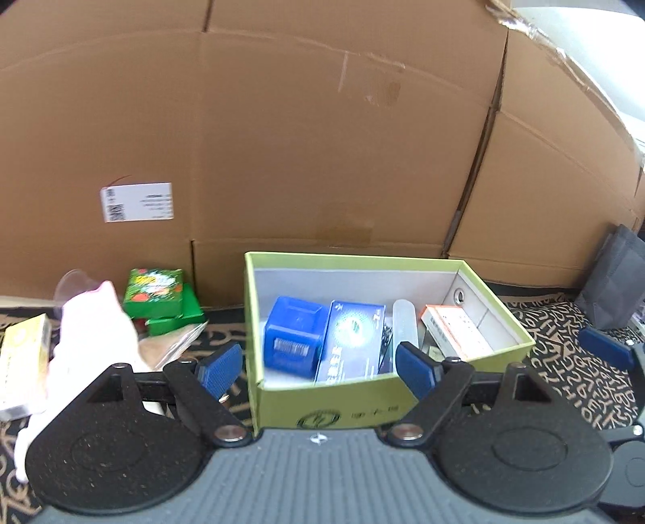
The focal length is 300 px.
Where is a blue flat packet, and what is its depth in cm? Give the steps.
Pixel: (351, 339)
Edges: (325, 340), (380, 346)
Span in pixels = sqrt((380 - 325)^2 + (346 - 340)^2) = 55 px
True span ≈ 5.2 cm
Distance from the camera = focal length * true span / span in pixels = 300 * 5.2 / 55 = 28.4 cm
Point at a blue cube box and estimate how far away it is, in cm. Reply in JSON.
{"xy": [294, 337], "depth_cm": 26.1}
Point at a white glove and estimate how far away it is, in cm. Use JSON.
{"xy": [93, 335], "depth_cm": 21.1}
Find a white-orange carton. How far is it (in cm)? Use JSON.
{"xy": [456, 331], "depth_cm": 29.8}
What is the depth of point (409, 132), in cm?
29.4
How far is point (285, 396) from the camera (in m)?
0.182
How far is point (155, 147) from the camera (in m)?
0.237
